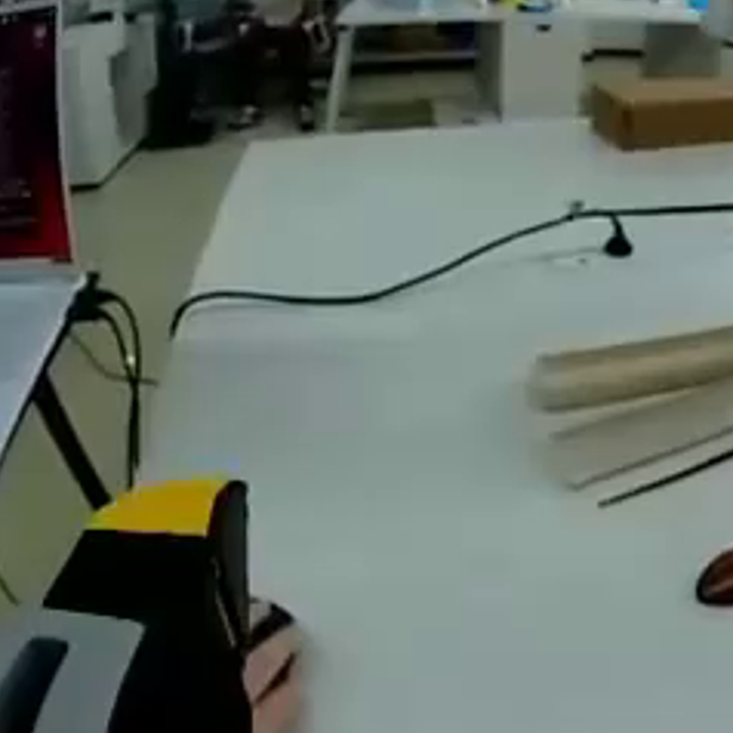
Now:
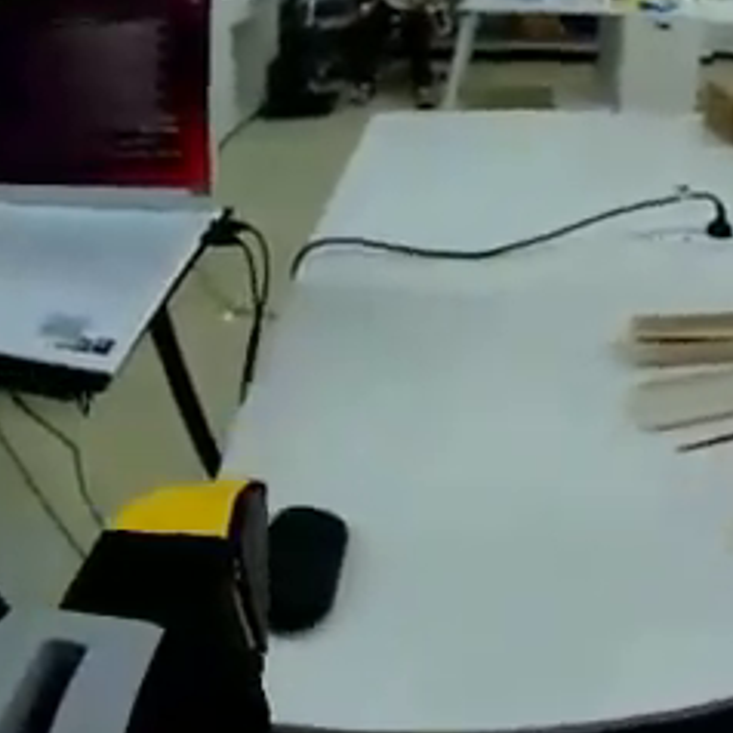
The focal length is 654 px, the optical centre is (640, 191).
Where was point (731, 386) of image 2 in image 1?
[651, 425]
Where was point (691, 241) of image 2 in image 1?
[589, 263]
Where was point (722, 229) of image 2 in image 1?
[620, 246]
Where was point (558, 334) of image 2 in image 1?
[458, 383]
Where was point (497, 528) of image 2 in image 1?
[421, 616]
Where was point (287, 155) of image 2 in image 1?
[168, 193]
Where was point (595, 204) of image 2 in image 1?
[485, 229]
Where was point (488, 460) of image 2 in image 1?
[400, 538]
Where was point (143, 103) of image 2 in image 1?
out of view
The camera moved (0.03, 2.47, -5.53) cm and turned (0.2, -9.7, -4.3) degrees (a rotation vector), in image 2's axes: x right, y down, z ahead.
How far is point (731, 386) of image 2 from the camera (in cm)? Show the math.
In image 1: (651, 425)
Lens distortion: too large to triangulate
Estimated depth ~ 57.8 cm
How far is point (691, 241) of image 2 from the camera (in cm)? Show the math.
In image 1: (589, 263)
Lens distortion: small
Without the rotation = (589, 263) rotated by (-0.2, 9.7, 4.3) degrees = (695, 265)
Parallax in y = 265 - 241 = 24 px
Pixels from centre = 265 - 191 = 74 px
Depth = (focal length * move down - pixels from centre * move ahead) / parallax = (654 * 2.47 - 74 * (-5.53)) / 24 = (1615.38 - (-409.22)) / 24 = 2024.6 / 24 = 84.4 cm
